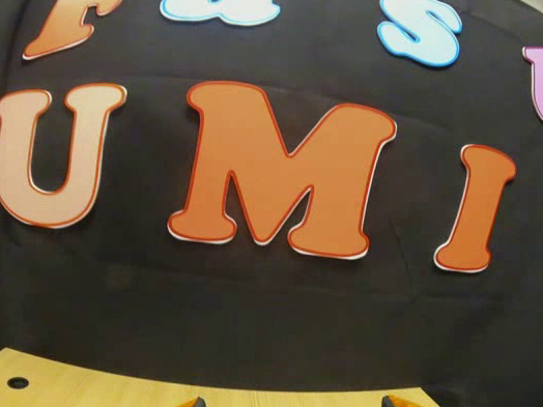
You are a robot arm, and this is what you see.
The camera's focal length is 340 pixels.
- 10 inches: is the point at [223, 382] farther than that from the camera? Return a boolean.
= True
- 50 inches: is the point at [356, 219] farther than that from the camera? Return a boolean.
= False
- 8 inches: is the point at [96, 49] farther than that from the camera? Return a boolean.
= True
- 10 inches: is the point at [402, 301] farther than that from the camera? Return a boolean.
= True
